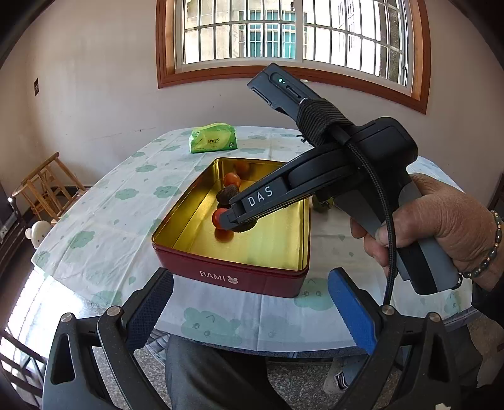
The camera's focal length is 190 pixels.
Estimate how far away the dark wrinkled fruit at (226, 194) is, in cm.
30.9
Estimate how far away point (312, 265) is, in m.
0.233
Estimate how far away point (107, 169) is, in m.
1.238
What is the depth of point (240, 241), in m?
0.266
